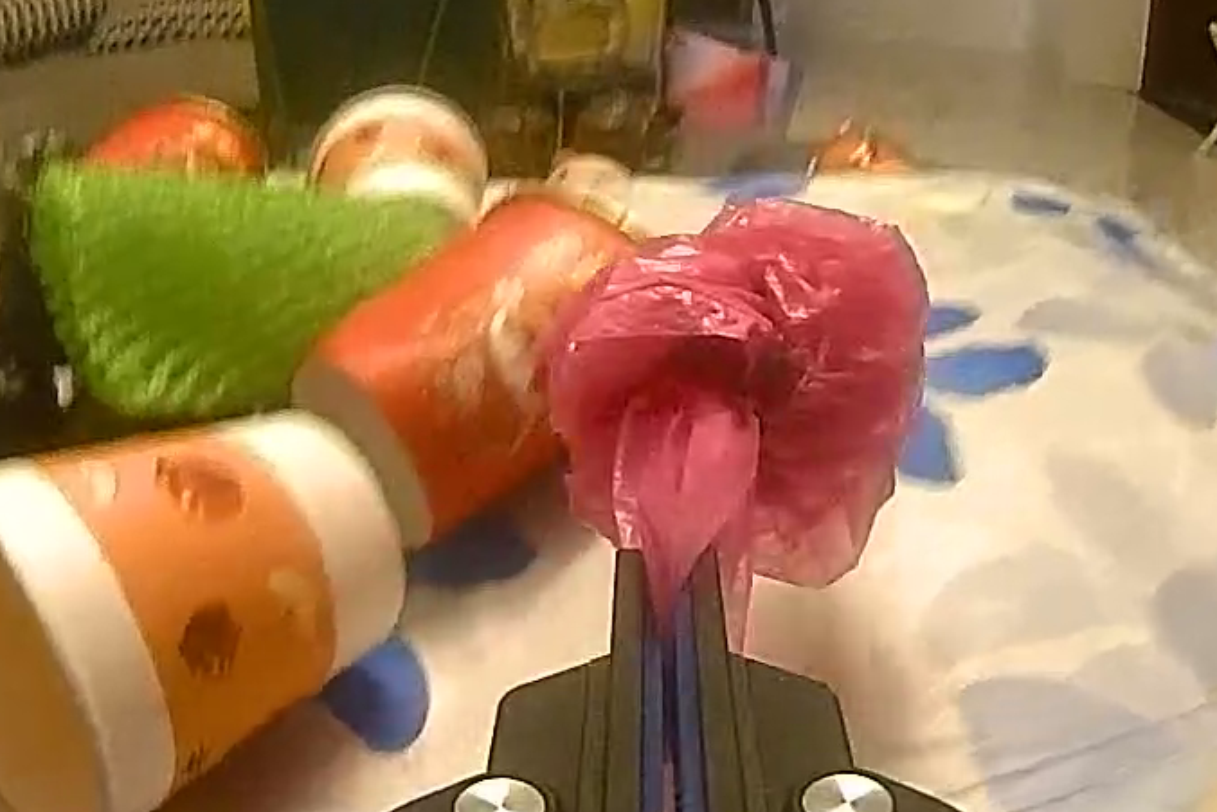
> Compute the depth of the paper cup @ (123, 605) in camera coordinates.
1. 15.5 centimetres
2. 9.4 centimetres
1.
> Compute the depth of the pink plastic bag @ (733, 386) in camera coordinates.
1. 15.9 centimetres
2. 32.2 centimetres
1.
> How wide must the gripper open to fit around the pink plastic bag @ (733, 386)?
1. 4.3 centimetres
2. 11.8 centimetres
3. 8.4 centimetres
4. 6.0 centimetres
4.
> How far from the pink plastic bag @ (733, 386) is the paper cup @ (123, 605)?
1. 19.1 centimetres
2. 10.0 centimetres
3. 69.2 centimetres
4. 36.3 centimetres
2.
